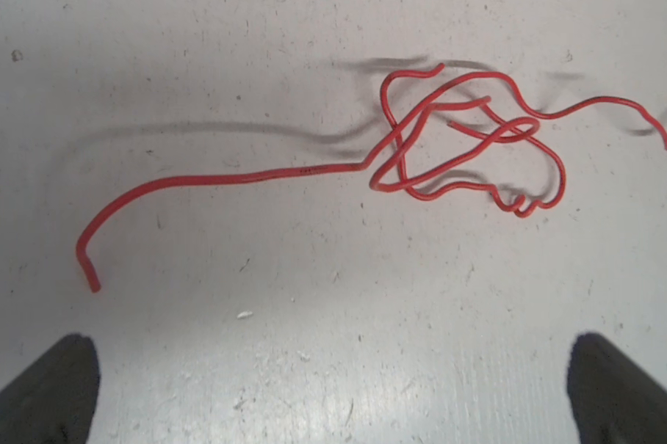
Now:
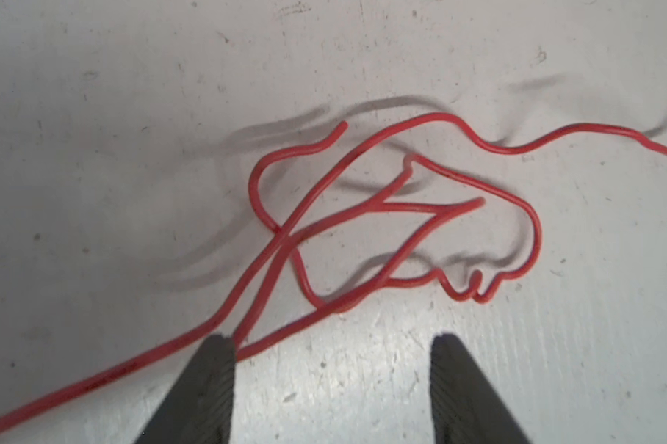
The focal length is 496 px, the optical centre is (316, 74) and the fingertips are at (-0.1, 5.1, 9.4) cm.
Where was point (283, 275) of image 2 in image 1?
[390, 165]
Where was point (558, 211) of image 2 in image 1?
[576, 172]
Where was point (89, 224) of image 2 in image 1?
[270, 97]
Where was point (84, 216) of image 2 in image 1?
[268, 92]
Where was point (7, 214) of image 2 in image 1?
[222, 78]
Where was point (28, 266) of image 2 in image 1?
[231, 116]
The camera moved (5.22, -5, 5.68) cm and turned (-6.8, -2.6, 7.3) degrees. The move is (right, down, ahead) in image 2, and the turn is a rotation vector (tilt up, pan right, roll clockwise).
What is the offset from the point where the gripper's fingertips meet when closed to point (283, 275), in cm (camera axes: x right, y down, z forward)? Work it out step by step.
Match in image 1: (390, 165)
Lens distortion: small
With the camera's turn undone = (390, 165) rotated by (6.8, 2.6, -7.3) degrees = (419, 94)
Shift in y = 94 − 275 = -181 px
Pixels from centre = 94 − 74 = 20 px
Depth = (focal length × move down − pixels from centre × move ahead) / shift = (496 × (-5) − 20 × 5.68) / (-181) = (-2480 − 113.6) / (-181) = -2593.6 / (-181) = 14.3 cm
Right of the camera ≈ -1.0 cm
Down from the camera ≈ 5.4 cm
Offset = (right, down, depth) − fingertips = (-1.0, 5.4, 14.3) − (-0.1, 5.1, 9.4) = (-0.9, 0.3, 4.9) cm
If I closed now, would that point be between the fingertips? no
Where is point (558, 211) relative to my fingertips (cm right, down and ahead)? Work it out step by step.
Match in image 1: (576, 172)
Lens distortion: small
With the camera's turn undone = (576, 172) rotated by (6.8, 2.6, -7.3) degrees = (609, 78)
Shift in y = 78 − 211 = -133 px
Pixels from centre = 78 − 74 = 4 px
Depth = (focal length × move down − pixels from centre × move ahead) / shift = (496 × (-5) − 4 × 5.68) / (-133) = (-2480 − 22.72) / (-133) = -2502.72 / (-133) = 18.8 cm
Right of the camera ≈ 9.1 cm
Down from the camera ≈ 4.8 cm
Offset = (right, down, depth) − fingertips = (9.1, 4.8, 18.8) − (-0.1, 5.1, 9.4) = (9.2, -0.3, 9.4) cm
If I closed now, would that point be between the fingertips? no
